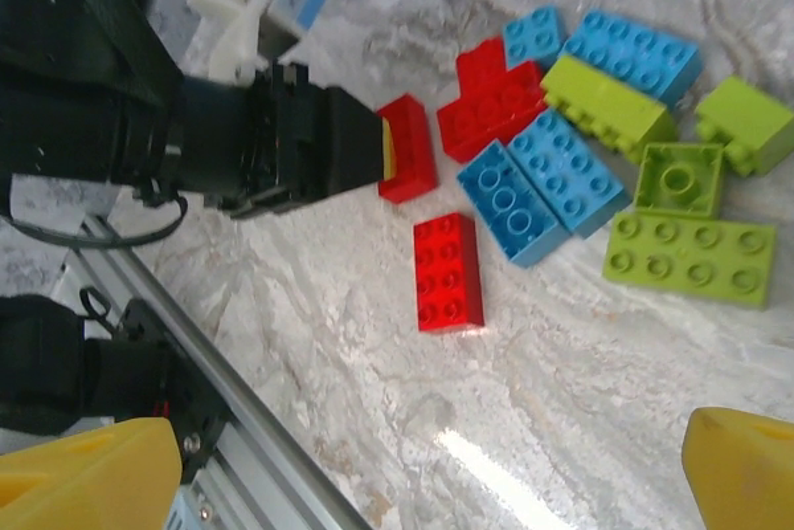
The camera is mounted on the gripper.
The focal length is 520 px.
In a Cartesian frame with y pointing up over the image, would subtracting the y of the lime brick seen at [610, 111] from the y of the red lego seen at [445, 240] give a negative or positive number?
Negative.
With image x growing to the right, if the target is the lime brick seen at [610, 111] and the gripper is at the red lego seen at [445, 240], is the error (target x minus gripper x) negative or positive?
Positive.
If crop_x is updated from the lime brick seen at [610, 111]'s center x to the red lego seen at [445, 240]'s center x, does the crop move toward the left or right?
Left.
